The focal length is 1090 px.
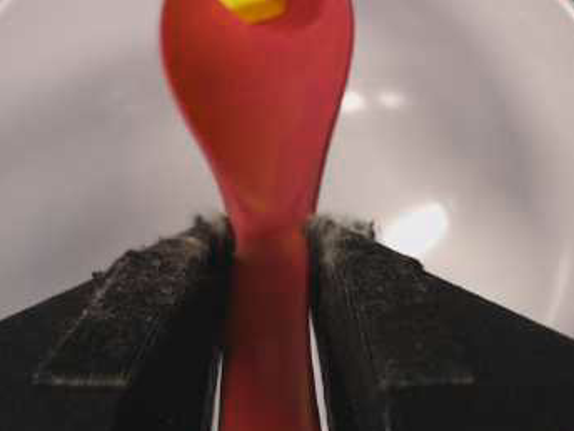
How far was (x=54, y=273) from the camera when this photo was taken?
0.781 ft

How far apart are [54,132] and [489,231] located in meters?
0.098

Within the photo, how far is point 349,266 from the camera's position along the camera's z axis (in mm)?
126

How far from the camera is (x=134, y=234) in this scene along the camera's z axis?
24.9 cm

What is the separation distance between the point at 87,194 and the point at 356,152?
6.2 cm

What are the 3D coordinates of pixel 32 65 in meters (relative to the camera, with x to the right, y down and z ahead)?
(-0.055, -0.032, 0.234)

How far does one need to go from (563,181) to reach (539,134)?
11 millimetres

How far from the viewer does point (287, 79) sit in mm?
180

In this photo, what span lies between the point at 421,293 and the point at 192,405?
1.09 inches

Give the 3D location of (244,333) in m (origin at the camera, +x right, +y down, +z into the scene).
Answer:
(-0.005, 0.015, 0.136)

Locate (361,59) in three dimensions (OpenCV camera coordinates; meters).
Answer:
(0.017, -0.035, 0.244)

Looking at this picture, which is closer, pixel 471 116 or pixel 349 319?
pixel 349 319

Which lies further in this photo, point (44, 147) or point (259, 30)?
point (44, 147)

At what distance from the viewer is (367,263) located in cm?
12.9

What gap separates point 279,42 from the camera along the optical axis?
0.187m

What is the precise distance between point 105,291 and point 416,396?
1.74 inches

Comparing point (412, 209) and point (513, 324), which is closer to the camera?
point (513, 324)

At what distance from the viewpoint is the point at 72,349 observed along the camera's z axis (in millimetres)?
95

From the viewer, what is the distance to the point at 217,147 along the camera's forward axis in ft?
0.554

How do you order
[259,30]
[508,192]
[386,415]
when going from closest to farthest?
[386,415]
[259,30]
[508,192]

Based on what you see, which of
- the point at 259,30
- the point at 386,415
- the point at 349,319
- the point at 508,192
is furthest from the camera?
the point at 508,192

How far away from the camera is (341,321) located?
11.2 centimetres

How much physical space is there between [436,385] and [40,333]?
3.7 cm
